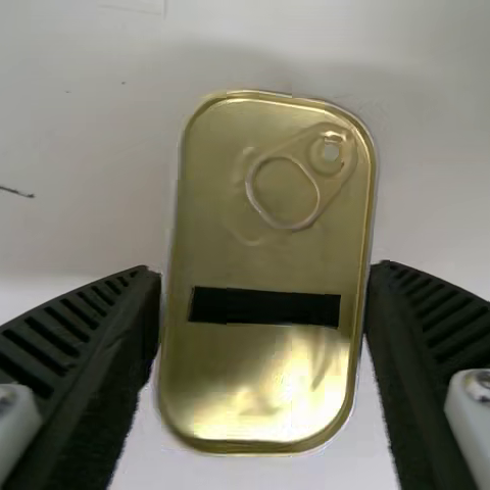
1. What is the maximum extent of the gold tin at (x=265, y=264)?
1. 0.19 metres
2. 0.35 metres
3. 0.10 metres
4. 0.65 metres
3. 0.10 metres
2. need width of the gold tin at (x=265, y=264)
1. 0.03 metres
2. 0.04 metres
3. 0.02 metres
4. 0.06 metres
4. 0.06 metres
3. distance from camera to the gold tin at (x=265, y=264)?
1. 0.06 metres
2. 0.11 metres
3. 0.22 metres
2. 0.11 metres
